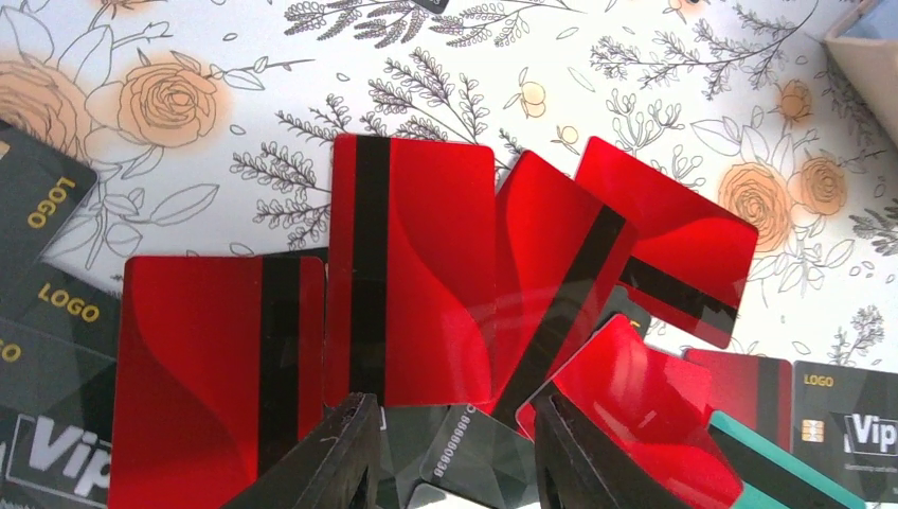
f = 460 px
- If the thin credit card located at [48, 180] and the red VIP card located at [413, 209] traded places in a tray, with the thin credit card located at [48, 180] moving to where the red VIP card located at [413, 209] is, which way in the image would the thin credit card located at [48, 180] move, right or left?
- right
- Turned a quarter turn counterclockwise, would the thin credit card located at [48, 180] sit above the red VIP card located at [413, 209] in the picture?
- no
